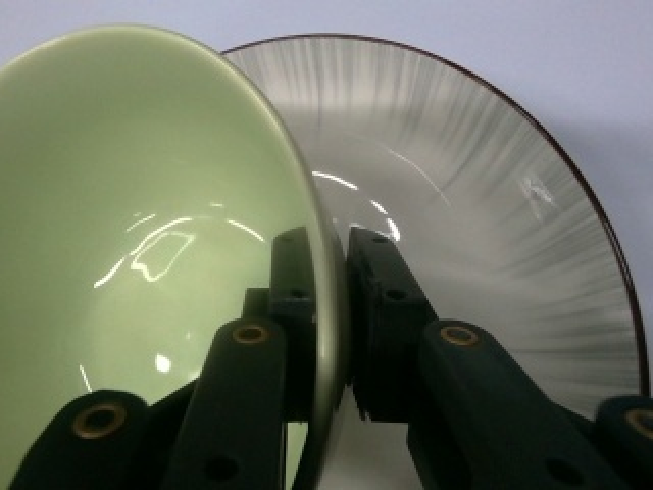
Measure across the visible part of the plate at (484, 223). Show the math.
True size ≈ 12.8 cm
Edge pixels: (251, 45), (641, 328)
Size in pixels = √((641 - 251)² + (328 - 45)²) = 482 px
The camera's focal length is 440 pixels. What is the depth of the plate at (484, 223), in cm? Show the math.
Depth = focal length × true size / size in pixels = 440 × 12.8 / 482 = 11.7 cm
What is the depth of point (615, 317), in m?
0.093
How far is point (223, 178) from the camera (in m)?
0.157
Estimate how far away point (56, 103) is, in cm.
14.0
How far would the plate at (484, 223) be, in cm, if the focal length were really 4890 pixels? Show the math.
Depth = focal length × true size / size in pixels = 4890 × 12.8 / 482 = 129.9 cm
